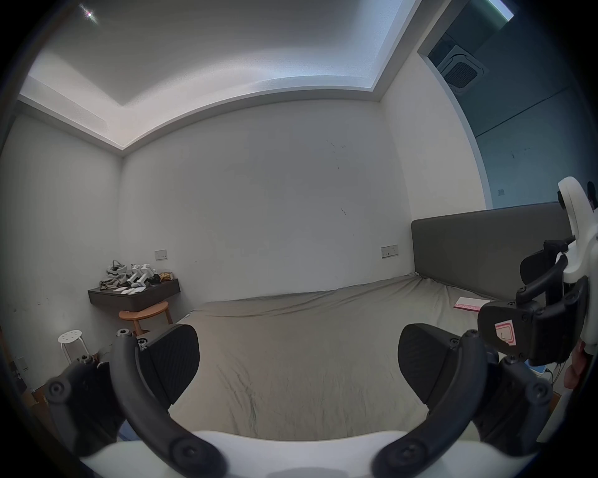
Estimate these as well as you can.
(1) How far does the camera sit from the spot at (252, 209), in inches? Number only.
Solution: 56.3
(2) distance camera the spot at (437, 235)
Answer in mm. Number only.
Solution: 1076
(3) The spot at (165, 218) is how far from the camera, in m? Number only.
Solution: 1.411
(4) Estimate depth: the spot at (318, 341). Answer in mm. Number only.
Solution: 730
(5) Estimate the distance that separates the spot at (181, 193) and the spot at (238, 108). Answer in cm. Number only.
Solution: 100.8
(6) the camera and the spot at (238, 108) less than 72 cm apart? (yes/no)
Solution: no
